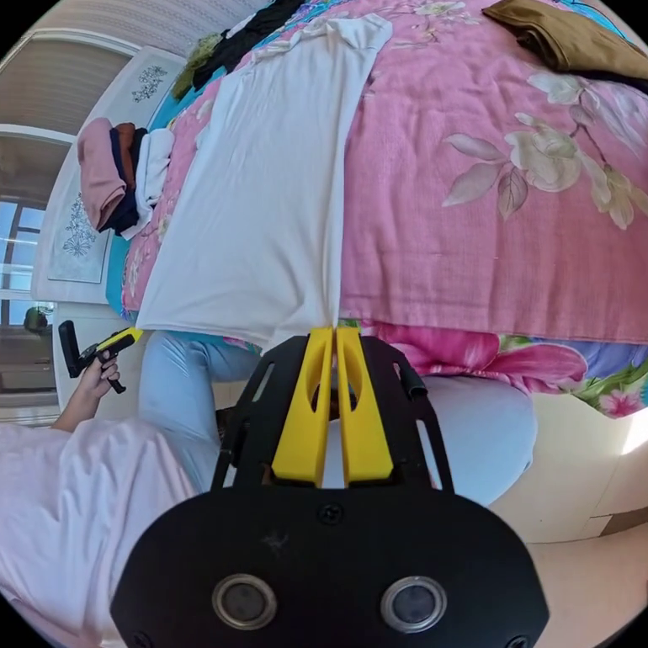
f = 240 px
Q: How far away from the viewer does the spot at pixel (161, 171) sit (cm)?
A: Depth: 59.0 centimetres.
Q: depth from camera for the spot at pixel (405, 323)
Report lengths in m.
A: The camera is 0.214 metres from the spot at pixel (405, 323).
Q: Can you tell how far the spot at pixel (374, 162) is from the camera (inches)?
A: Roughly 8.3 inches from the viewpoint.
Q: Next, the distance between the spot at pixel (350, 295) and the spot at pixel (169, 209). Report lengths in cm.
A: Straight line: 60.1 centimetres.
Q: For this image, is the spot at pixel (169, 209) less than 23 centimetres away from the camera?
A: No.
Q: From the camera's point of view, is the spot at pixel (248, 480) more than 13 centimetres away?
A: No.
